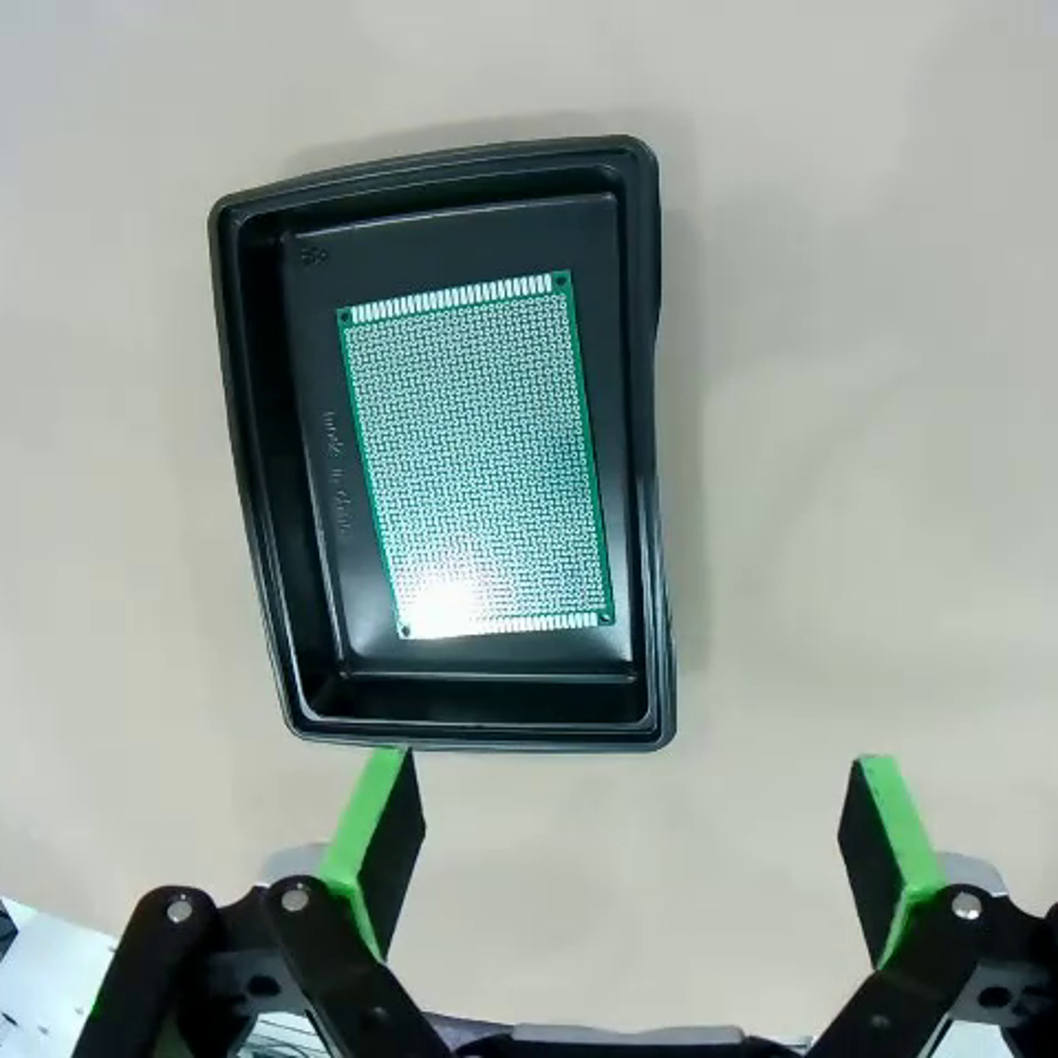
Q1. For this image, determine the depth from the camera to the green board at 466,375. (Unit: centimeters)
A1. 24.9

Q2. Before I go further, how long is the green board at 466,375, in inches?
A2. 4.7

